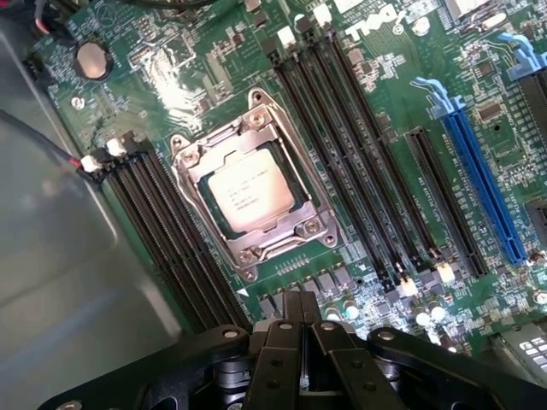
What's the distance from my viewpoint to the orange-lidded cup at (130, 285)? Not found.
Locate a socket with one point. (254, 195)
